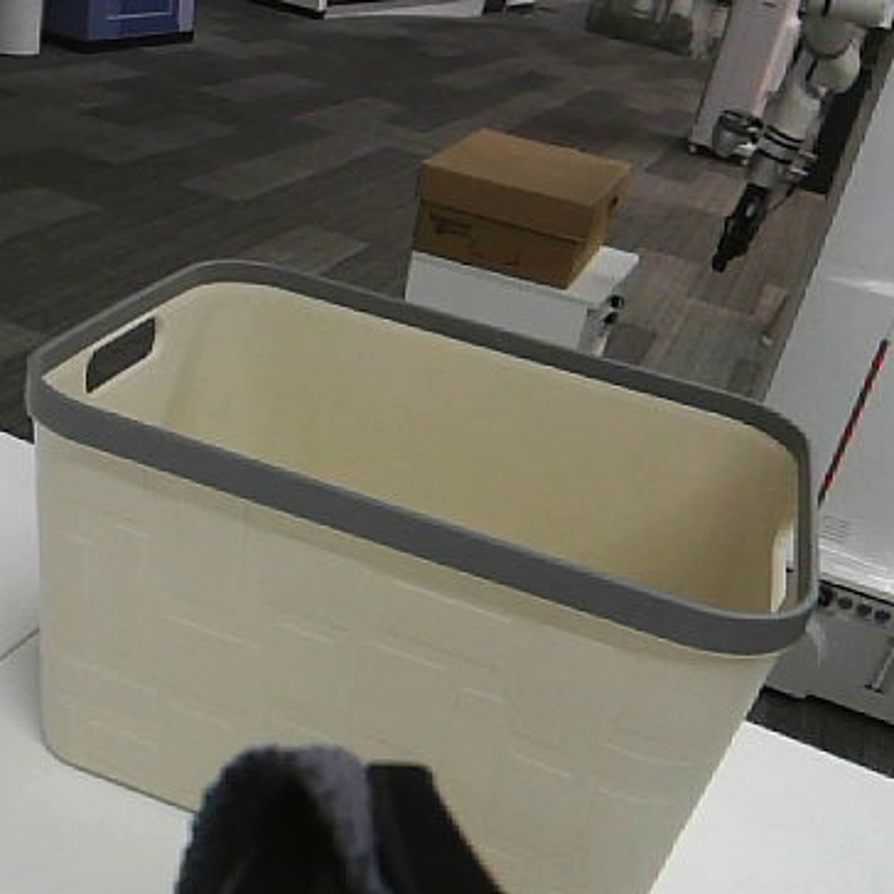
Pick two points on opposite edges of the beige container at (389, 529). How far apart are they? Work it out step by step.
Physical size ≈ 32.0 cm
Edge pixels: (38, 439), (744, 711)
Size in pixels = √((744 − 38)² + (711 − 439)²) = 757 px
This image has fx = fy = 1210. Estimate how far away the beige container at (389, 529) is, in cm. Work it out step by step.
Depth = focal length × physical size ÷ size in pixels = 1210 × 32.0 ÷ 757 = 51.1 cm
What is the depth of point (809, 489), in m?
0.593
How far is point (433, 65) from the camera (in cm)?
642.0
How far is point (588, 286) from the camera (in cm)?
204.5
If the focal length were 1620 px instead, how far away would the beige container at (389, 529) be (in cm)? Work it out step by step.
Depth = focal length × physical size ÷ size in pixels = 1620 × 32.0 ÷ 757 = 68.5 cm
